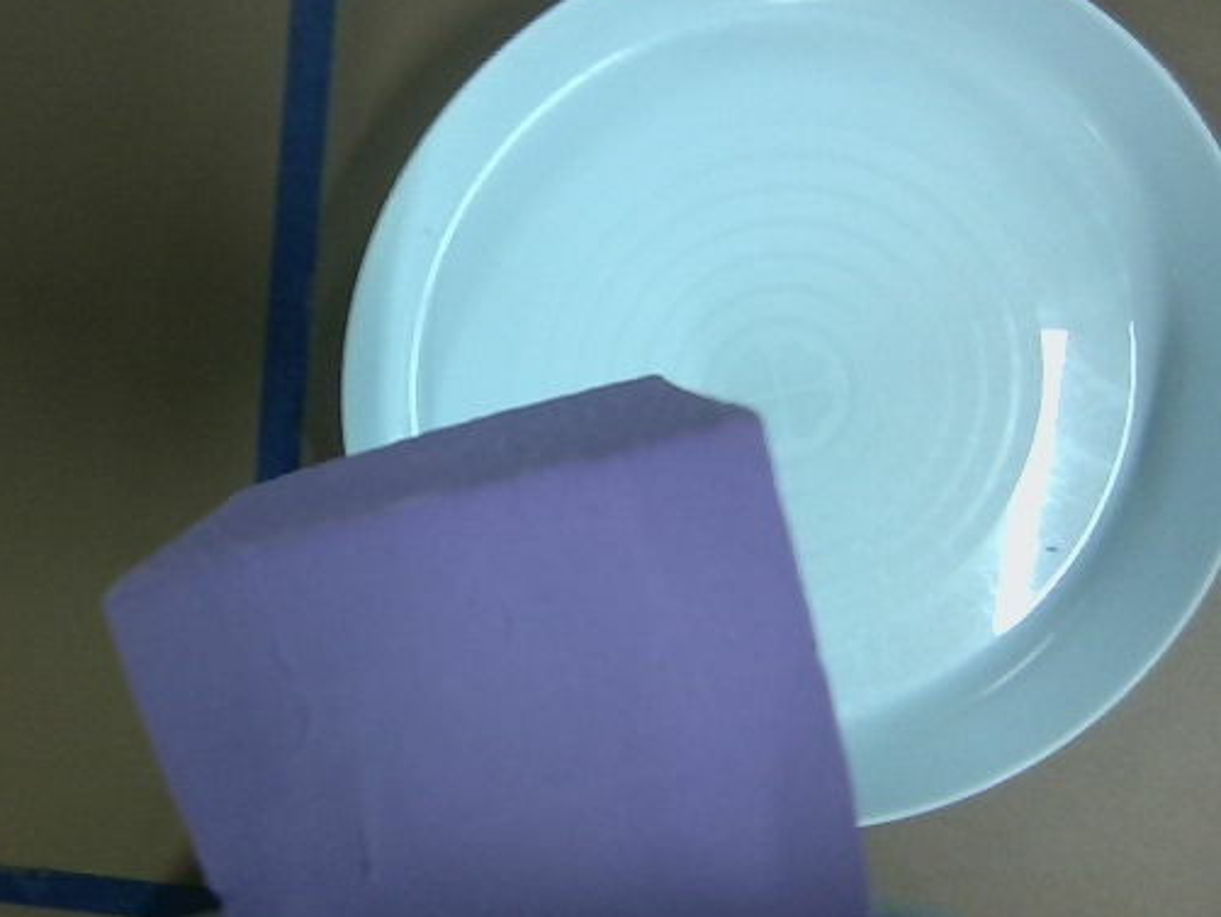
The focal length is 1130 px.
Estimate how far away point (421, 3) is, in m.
0.239
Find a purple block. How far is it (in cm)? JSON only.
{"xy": [504, 706], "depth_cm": 10.9}
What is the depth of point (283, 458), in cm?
25.4
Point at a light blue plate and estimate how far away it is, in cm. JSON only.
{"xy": [784, 341], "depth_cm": 24.2}
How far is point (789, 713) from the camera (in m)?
0.110
